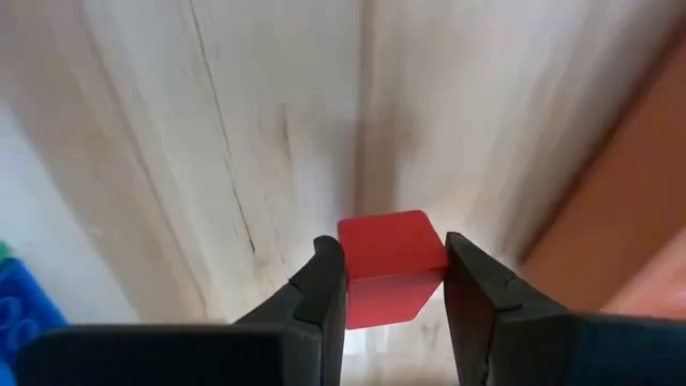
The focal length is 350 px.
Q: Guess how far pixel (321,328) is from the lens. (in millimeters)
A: About 62 mm.
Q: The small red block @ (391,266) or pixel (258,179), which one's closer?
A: The small red block @ (391,266).
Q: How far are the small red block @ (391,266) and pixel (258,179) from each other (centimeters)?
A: About 7.0 cm.
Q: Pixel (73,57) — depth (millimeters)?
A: About 106 mm.
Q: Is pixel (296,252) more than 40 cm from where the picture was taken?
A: No.
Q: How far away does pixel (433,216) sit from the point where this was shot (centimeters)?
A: About 15.8 cm.
